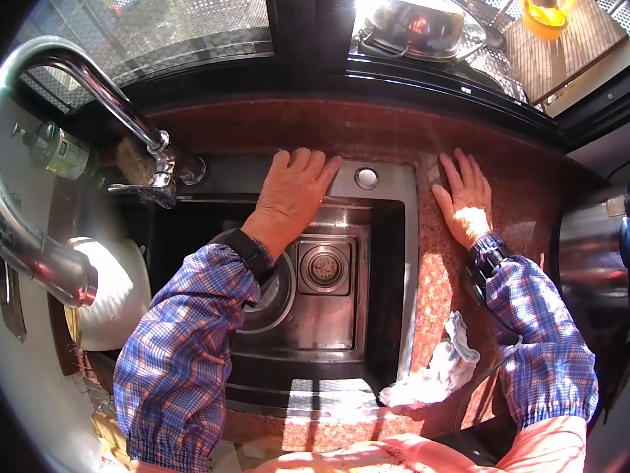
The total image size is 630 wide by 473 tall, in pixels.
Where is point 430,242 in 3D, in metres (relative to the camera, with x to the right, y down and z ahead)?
(0.184, 0.011, 0.355)

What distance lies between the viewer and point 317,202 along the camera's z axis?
31.9cm

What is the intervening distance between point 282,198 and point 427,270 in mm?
246

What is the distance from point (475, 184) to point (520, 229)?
0.156m

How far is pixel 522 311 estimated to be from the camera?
0.201 meters

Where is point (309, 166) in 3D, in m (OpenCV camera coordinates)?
(-0.008, -0.093, 0.313)

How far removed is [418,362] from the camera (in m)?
0.334

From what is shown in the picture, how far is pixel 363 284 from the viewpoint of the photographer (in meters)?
0.554

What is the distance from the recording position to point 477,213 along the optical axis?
12.67 inches

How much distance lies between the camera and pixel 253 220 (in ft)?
0.963

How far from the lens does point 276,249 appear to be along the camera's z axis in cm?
29.7

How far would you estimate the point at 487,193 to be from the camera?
0.341m

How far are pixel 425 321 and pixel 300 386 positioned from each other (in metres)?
0.277

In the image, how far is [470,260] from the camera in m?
0.318

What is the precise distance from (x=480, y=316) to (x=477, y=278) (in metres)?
0.106

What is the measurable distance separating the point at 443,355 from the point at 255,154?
0.460 m

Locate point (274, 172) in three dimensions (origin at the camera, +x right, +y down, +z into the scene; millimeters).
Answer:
(-54, -83, 305)

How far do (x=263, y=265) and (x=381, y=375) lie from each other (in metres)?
0.350
